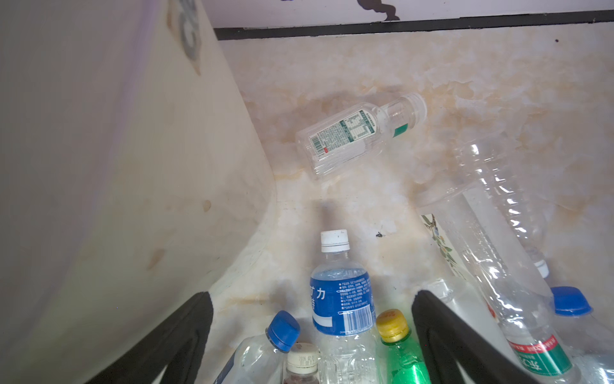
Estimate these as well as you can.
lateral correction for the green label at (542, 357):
Right.
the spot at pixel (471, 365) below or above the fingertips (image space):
Below.
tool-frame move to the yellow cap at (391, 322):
Right 8.3 cm; down 12.6 cm; forward 7.2 cm.
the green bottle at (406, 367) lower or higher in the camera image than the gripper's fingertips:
Lower.
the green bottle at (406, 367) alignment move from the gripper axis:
Right 9.5 cm; down 15.6 cm.
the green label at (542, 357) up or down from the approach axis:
Down.
